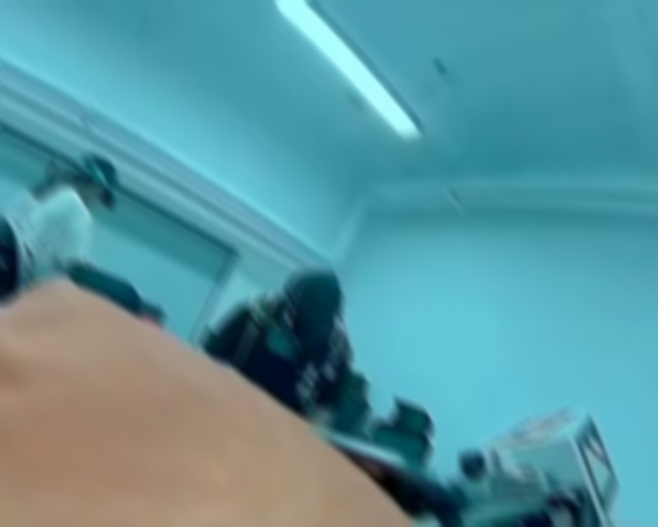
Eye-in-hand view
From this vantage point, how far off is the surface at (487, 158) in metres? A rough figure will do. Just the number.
2.9
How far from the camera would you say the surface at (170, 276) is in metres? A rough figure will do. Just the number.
3.4
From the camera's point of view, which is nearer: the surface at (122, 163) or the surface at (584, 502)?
surface at (584, 502)
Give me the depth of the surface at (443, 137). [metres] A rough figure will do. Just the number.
3.0
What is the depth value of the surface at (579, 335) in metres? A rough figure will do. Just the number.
1.9
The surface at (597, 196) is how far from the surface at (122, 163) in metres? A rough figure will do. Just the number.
3.4
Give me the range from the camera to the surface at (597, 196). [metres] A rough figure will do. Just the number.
2.2
